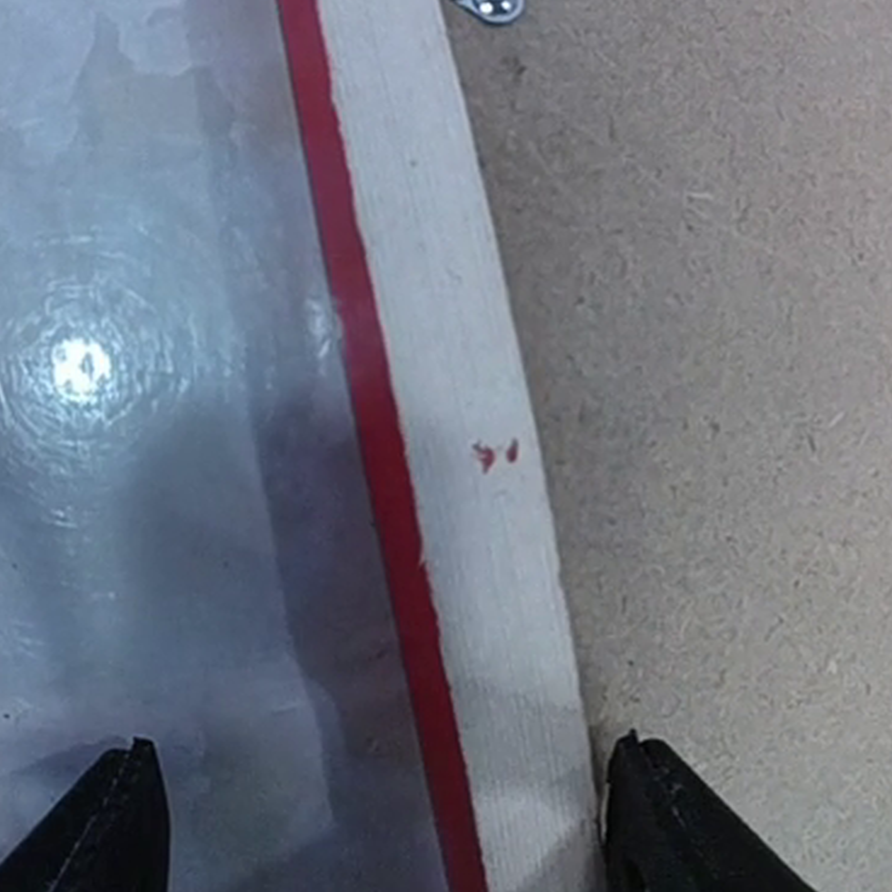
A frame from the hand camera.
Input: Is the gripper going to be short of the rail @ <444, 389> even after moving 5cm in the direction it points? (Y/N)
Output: N.
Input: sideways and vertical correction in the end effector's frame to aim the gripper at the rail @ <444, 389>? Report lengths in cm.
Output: right by 0.7 / up by 4.0
